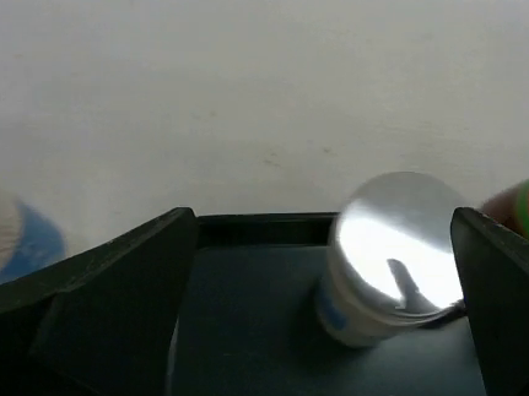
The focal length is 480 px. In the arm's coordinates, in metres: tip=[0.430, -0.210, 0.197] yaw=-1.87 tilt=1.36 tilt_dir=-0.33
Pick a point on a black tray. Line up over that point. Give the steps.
Black tray: at (263, 383)
Going straight down, the gripper lands at: (292, 318)
Gap right in the image ≈ -0.016 m
Gap up in the image ≈ -0.039 m
Image right, in the arm's axes = (cos(yaw), sin(yaw)) = (cos(-1.87), sin(-1.87)) = (-0.295, -0.956)
Image up, in the arm's axes = (-sin(yaw), cos(yaw)) = (0.956, -0.295)
Move = gap right · image right + gap up · image up = -0.016 · (-0.295, -0.956) + (-0.039) · (0.956, -0.295) = (-0.033, 0.027) m
Target = tip + move = (0.430, -0.210) + (-0.033, 0.027) = (0.397, -0.183) m
Length of the move = √((-0.033)² + 0.027²) = 0.043 m
Already lined up (within 0.02 m)? 0.043 ≥ 0.02, so no
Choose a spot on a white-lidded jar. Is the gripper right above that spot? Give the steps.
White-lidded jar: at (4, 239)
Going straight down, the gripper lands at: (292, 318)
Gap right in the image ≈ -0.138 m
Gap up in the image ≈ 0.016 m
Image right, in the arm's axes = (cos(yaw), sin(yaw)) = (cos(-1.87), sin(-1.87)) = (-0.295, -0.956)
Image up, in the arm's axes = (-sin(yaw), cos(yaw)) = (0.956, -0.295)
Move = gap right · image right + gap up · image up = -0.138 · (-0.295, -0.956) + 0.016 · (0.956, -0.295) = (0.056, 0.127) m
Target = tip + move = (0.430, -0.210) + (0.056, 0.127) = (0.486, -0.083) m
Length of the move = √(0.056² + 0.127²) = 0.139 m
Lined up (within 0.02 m)? 0.139 ≥ 0.02, so no
